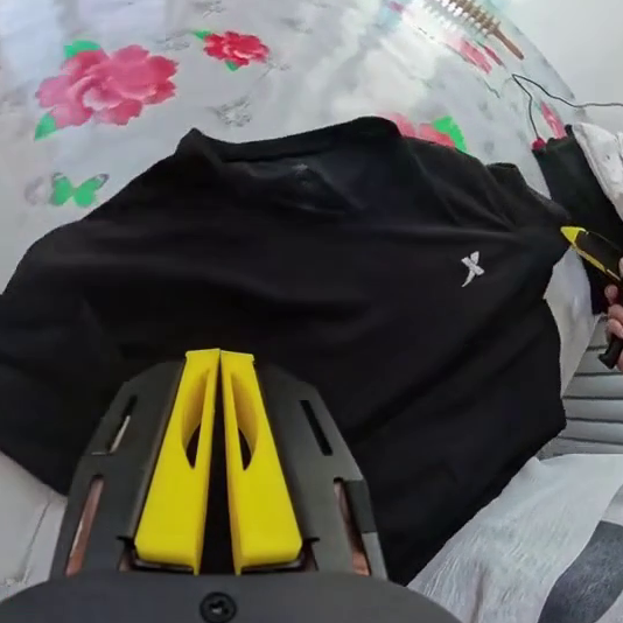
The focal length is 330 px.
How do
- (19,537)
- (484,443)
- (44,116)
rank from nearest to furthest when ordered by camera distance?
(19,537) → (44,116) → (484,443)

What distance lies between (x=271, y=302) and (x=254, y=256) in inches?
1.64

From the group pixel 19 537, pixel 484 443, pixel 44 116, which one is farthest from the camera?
pixel 484 443

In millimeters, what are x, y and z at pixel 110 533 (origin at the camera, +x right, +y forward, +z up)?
(-39, 48, -46)

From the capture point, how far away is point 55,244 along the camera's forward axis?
0.643 feet

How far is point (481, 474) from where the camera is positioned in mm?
326

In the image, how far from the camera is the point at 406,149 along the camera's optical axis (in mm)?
367

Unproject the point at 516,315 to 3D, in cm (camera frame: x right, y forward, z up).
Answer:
(25.6, 37.7, 0.2)

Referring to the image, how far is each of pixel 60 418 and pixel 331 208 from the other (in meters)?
0.30

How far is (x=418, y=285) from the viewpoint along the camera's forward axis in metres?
0.34

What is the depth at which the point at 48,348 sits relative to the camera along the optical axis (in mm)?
182

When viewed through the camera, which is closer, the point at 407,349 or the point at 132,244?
the point at 132,244

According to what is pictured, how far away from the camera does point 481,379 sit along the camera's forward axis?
0.35 meters

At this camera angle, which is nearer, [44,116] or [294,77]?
[44,116]

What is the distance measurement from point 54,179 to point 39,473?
25.3 cm

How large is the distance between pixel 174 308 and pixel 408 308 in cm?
22.4

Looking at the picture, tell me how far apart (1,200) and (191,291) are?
20.2 cm

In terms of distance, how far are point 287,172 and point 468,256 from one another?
0.23 metres

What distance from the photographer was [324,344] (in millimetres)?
281

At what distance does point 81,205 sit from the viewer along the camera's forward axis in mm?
227

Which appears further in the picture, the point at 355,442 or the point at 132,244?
the point at 355,442

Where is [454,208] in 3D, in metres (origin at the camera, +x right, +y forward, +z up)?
(0.176, 0.380, 0.124)

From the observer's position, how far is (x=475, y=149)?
0.48 m
